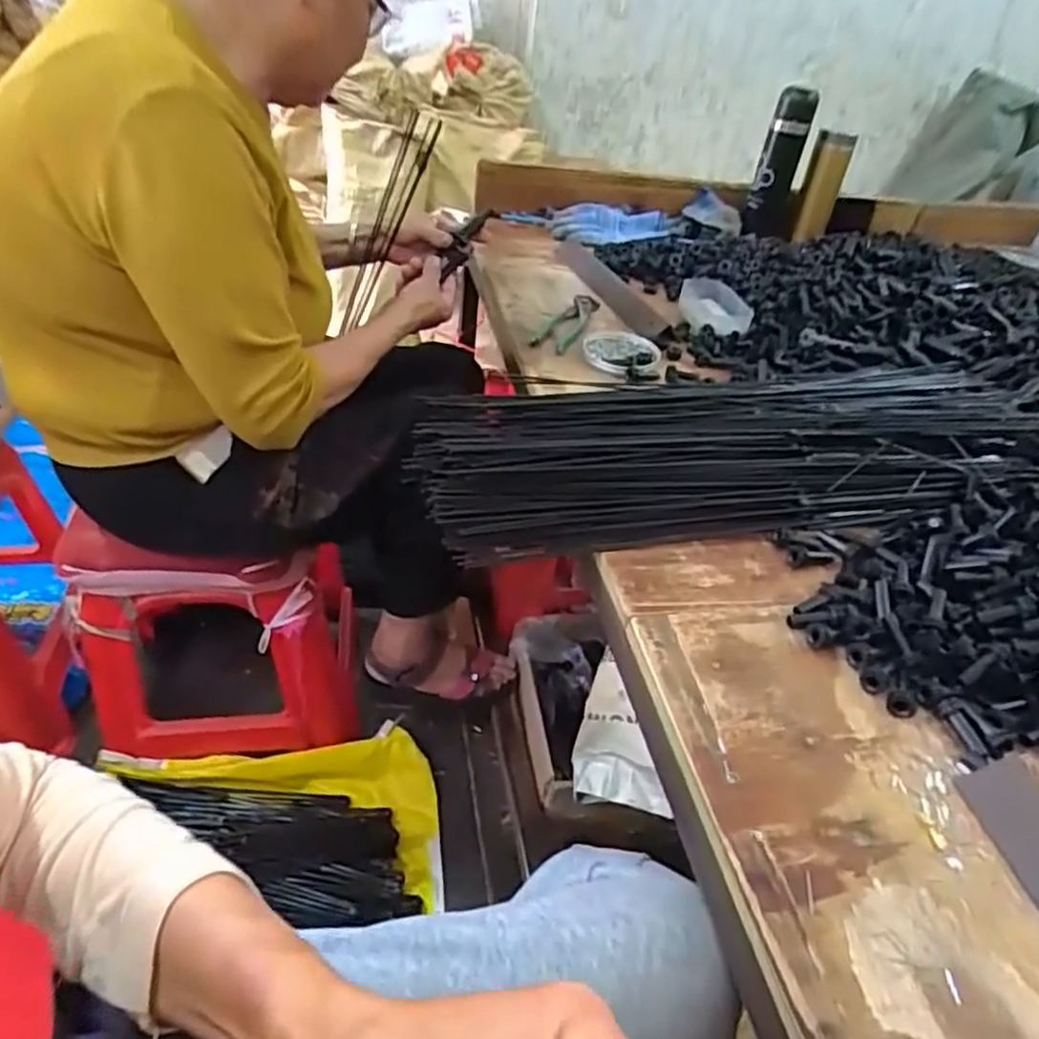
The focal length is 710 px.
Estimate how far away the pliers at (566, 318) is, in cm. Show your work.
Edges: (532, 348), (586, 294)
True span parallel to the image plane ≈ 9.5 cm
Span in the image = sqrt((586 - 532)^2 + (348 - 294)^2) = 76 px
Distance from the camera = focal length * true span / span in the image = 710 * 9.5 / 76 = 88.8 cm
